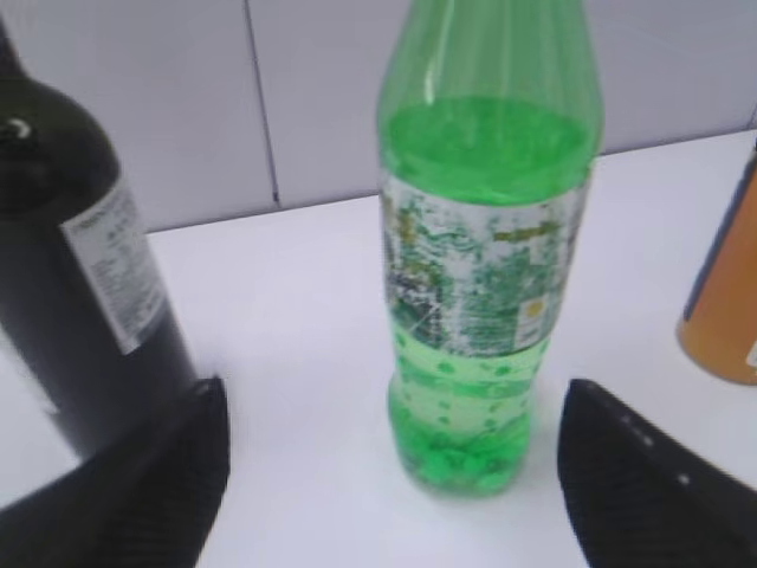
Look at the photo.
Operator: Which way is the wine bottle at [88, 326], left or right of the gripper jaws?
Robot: left
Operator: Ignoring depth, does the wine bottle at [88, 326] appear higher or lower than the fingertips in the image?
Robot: higher
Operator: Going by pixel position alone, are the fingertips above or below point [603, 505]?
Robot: above
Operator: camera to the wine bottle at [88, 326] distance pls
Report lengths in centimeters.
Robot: approx. 18.4 cm
